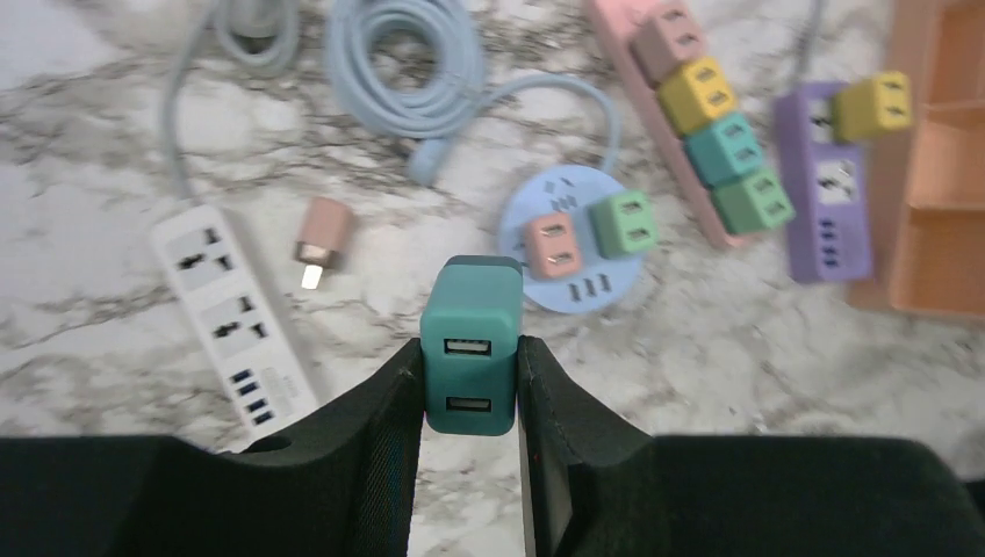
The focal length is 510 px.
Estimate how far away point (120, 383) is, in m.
0.345
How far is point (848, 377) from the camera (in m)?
0.431
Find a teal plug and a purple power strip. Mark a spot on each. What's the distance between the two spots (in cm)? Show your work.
Teal plug: pixel (473, 310), depth ≈ 12.9 cm
Purple power strip: pixel (822, 165), depth ≈ 39.4 cm
Gap across the image ≈ 28.2 cm
Depth gap = 39.4 - 12.9 = 26.5 cm
Straight-line distance = sqrt(gap across the image^2 + depth gap^2) = sqrt(28.2^2 + 26.5^2) = 38.7 cm
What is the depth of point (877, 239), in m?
0.410
